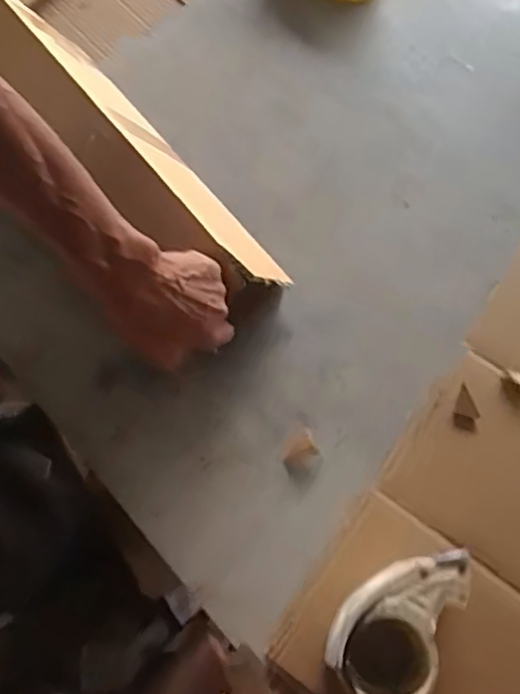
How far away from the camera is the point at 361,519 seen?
2.261ft

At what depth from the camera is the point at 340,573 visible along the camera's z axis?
0.672m

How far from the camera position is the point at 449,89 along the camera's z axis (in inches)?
34.53

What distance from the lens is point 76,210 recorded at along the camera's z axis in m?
0.465

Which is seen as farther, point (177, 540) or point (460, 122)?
point (460, 122)

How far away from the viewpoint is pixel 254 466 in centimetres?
70.5

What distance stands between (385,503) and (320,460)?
7.9cm

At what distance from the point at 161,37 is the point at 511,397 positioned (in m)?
0.648

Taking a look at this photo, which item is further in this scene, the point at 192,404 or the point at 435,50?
the point at 435,50

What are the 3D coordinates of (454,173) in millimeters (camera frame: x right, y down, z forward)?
(253, -226, 839)

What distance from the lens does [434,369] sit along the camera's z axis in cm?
74.1

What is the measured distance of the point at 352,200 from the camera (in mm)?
830

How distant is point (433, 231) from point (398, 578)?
0.420 metres

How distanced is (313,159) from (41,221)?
47.8 cm

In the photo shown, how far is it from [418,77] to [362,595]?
2.201ft

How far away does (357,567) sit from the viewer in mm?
674

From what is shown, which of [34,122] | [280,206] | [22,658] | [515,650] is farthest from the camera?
[22,658]

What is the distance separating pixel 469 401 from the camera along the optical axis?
72.1 cm

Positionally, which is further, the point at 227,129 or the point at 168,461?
the point at 227,129

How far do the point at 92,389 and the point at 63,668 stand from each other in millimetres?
795

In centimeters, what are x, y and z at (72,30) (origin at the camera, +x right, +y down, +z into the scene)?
(-25.4, -42.8, 84.8)

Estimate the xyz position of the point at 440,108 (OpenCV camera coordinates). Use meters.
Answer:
(0.243, -0.321, 0.864)

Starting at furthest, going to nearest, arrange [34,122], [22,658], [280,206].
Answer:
[22,658] → [280,206] → [34,122]
